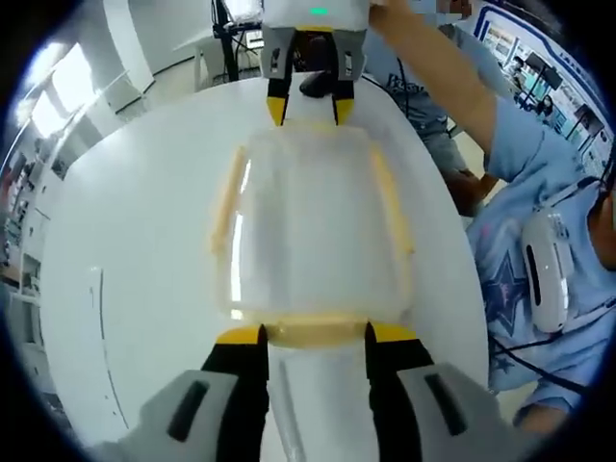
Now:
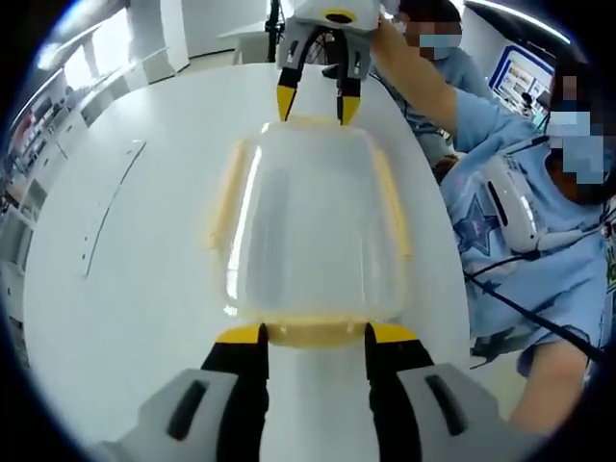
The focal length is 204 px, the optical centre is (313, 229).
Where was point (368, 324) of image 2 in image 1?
on the gripper
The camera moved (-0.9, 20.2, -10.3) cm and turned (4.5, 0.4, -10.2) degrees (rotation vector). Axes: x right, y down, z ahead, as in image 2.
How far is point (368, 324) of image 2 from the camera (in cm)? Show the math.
Same point in image 1: it moves with the camera, so can't triangulate
Depth ≈ 10.4 cm
